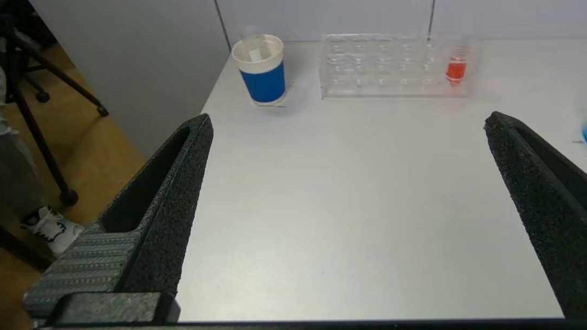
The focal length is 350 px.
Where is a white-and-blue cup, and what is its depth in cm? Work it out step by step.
Pixel: (261, 72)
Opposite edges: (240, 71), (283, 69)
Apparent size = √((283 - 240)² + (71 - 69)²) = 43 px
Real size ≈ 6.6 cm
Distance = focal length · real size / apparent size = 350 · 6.6 / 43 = 53.7 cm
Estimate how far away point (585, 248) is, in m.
0.074
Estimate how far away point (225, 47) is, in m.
0.743
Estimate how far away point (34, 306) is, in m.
0.060
